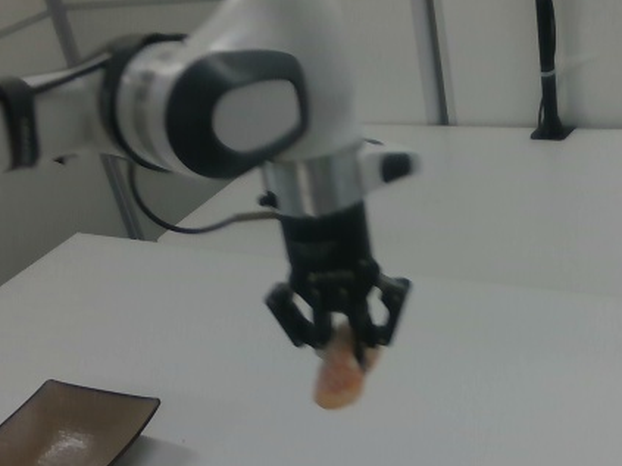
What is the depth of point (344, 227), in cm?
73.3
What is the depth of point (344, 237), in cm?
73.6
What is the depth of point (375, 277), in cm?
76.9
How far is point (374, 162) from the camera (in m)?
0.730
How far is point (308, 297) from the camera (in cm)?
79.1
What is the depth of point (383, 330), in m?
0.788
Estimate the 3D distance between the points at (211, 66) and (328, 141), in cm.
11.9
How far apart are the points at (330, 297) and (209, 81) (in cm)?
24.2
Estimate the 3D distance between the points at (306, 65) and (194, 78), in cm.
9.5
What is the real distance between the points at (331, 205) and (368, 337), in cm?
14.3
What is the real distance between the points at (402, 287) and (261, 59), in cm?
23.8
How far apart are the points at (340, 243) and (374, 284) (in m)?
0.056
